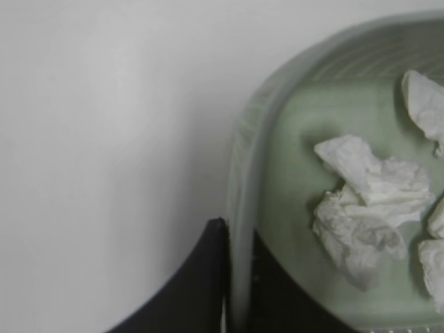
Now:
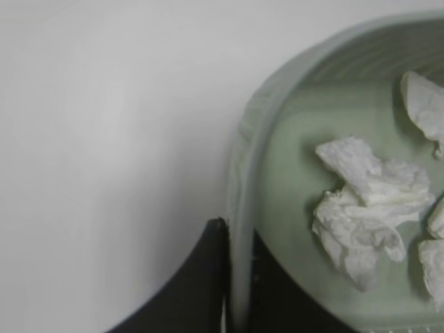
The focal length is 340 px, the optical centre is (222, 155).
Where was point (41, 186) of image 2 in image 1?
[43, 124]
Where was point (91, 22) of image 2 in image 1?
out of view
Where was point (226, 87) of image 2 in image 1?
[237, 16]
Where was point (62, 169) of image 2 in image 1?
[64, 107]
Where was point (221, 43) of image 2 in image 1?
out of view
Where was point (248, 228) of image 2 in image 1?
on the gripper
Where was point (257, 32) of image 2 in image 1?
out of view
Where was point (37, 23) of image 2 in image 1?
out of view
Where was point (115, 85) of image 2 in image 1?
[115, 14]
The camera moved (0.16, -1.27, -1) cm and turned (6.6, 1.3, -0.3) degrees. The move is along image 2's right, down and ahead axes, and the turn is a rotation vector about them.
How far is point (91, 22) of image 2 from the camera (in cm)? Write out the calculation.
Same point in image 1: out of view, so can't triangulate
Depth ≈ 18.7 cm
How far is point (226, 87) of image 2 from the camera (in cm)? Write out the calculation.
Same point in image 1: (237, 16)
Lens distortion: small
With the camera's turn undone = (237, 16) rotated by (-6.6, -1.3, 0.3) degrees = (229, 60)
Parallax in y = 60 - 87 = -27 px
Pixels from centre = 60 - 155 = -95 px
Depth = (focal length · move down - pixels from centre · move ahead) / parallax = (340 · (-1.27) - (-95) · (-1)) / (-27) = (-431.8 - 95) / (-27) = -526.8 / (-27) = 19.5 cm
